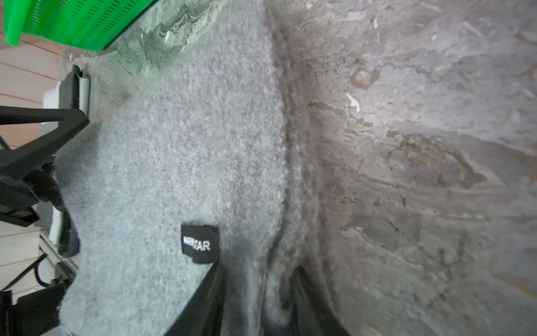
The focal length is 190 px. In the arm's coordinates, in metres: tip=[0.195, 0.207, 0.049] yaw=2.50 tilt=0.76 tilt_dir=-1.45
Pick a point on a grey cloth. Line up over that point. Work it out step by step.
Grey cloth: at (204, 154)
Where the gripper would land: (261, 273)
Error right in the picture ≈ -0.036 m
Error up in the picture ≈ 0.058 m
Picture right, in the arm's axes = (cos(yaw), sin(yaw)) = (cos(2.50), sin(2.50)) = (-0.801, 0.598)
Picture up, in the arm's axes = (-sin(yaw), cos(yaw)) = (-0.598, -0.801)
Move = error right × picture right + error up × picture up = -0.036 × (-0.801, 0.598) + 0.058 × (-0.598, -0.801) = (-0.006, -0.068) m
Goal = tip + move = (0.195, 0.207) + (-0.006, -0.068) = (0.189, 0.139) m
Length of the move = √((-0.006)² + (-0.068)²) = 0.068 m
Lined up already (within 0.02 m)? 0.068 ≥ 0.02, so no
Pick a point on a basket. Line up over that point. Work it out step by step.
Basket: at (81, 23)
Where the gripper would land: (261, 273)
Error right in the picture ≈ -0.270 m
Error up in the picture ≈ 0.230 m
Picture right, in the arm's axes = (cos(yaw), sin(yaw)) = (cos(2.50), sin(2.50)) = (-0.801, 0.598)
Picture up, in the arm's axes = (-sin(yaw), cos(yaw)) = (-0.598, -0.801)
Move = error right × picture right + error up × picture up = -0.270 × (-0.801, 0.598) + 0.230 × (-0.598, -0.801) = (0.079, -0.346) m
Goal = tip + move = (0.195, 0.207) + (0.079, -0.346) = (0.274, -0.139) m
Length of the move = √(0.079² + (-0.346)²) = 0.355 m
Lined up already (within 0.02 m)? 0.355 ≥ 0.02, so no
